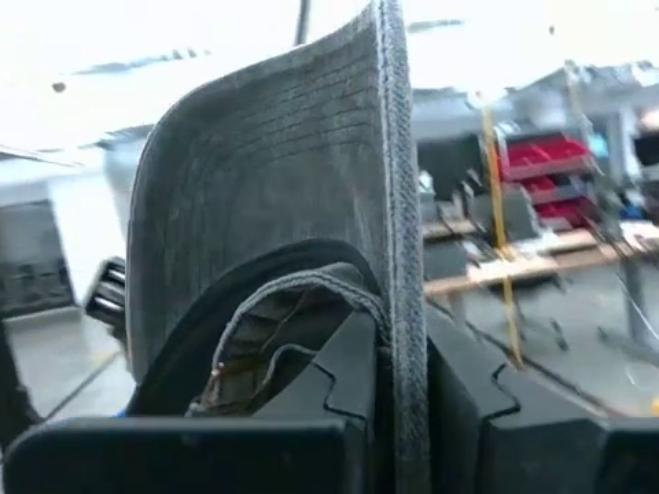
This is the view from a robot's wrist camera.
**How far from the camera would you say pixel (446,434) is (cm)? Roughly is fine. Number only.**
8

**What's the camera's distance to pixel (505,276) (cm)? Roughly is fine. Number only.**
229

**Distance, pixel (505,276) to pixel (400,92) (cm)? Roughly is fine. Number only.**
239

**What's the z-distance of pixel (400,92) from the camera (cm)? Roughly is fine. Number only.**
9

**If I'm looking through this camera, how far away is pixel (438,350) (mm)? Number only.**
80

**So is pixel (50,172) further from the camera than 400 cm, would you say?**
yes

